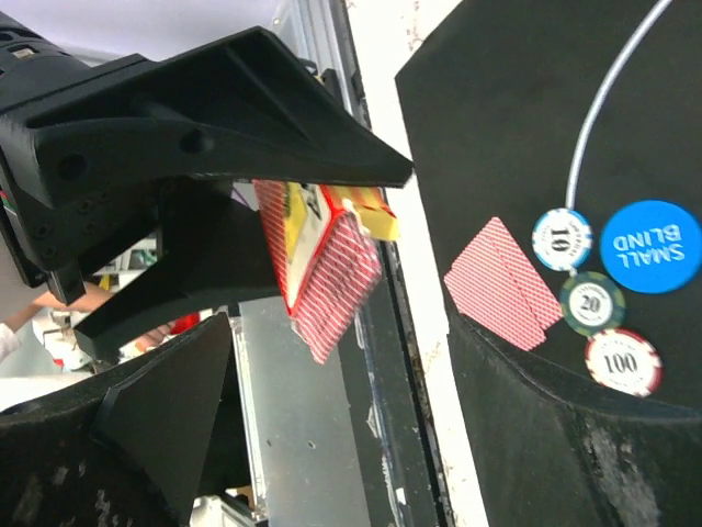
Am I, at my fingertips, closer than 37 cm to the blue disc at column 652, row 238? Yep
